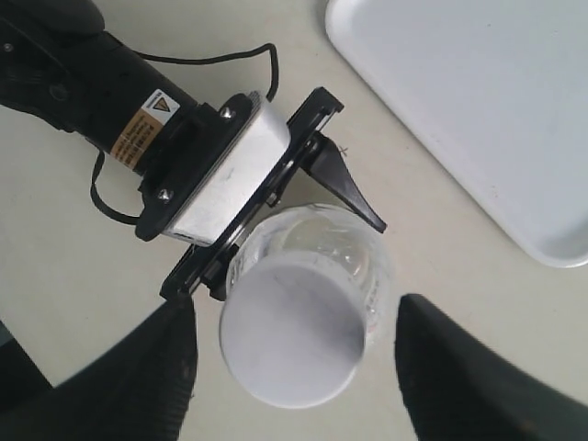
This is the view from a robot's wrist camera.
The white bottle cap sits 4.5 inches from the camera.
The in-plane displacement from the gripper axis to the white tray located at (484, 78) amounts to 5.5 inches to the right and 1.7 inches up.
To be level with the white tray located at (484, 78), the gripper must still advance 9.4 inches.
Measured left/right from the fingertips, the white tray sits 5.5 inches to the right.
